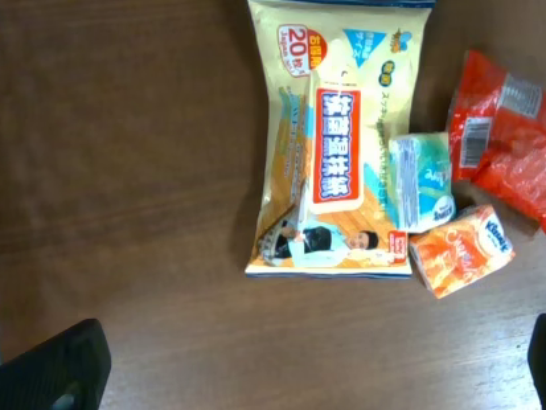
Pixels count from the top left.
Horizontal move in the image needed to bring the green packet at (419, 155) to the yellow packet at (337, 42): left.
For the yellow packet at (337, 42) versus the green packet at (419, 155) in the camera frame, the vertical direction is up.
